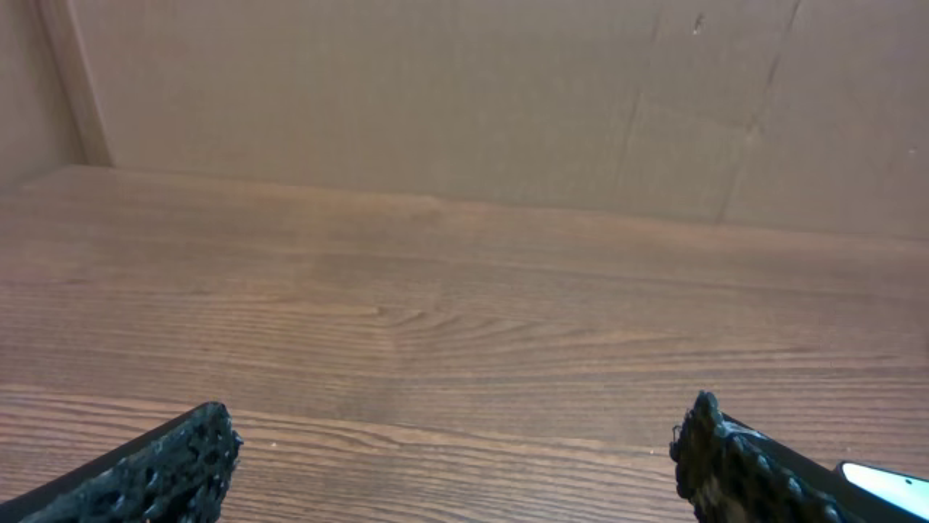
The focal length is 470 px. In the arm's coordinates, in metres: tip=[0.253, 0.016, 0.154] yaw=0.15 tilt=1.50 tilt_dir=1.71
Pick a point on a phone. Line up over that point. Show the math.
Phone: pixel (902, 488)
Spot straight below the gripper: below the image
Offset right in the image ≈ 0.272 m
Offset up in the image ≈ 0.108 m
Image right, in the arm's axes = (cos(yaw), sin(yaw)) = (cos(0.15), sin(0.15)) = (0.989, 0.149)
Image up, in the arm's axes = (-sin(yaw), cos(yaw)) = (-0.149, 0.989)
Move = offset right × image right + offset up × image up = 0.272 × (0.989, 0.149) + 0.108 × (-0.149, 0.989) = (0.253, 0.147) m
Target = tip + move = (0.253, 0.016) + (0.253, 0.147) = (0.506, 0.163) m
Length of the move = √(0.253² + 0.147²) = 0.293 m
Already lined up (within 0.02 m)? 0.293 ≥ 0.02, so no
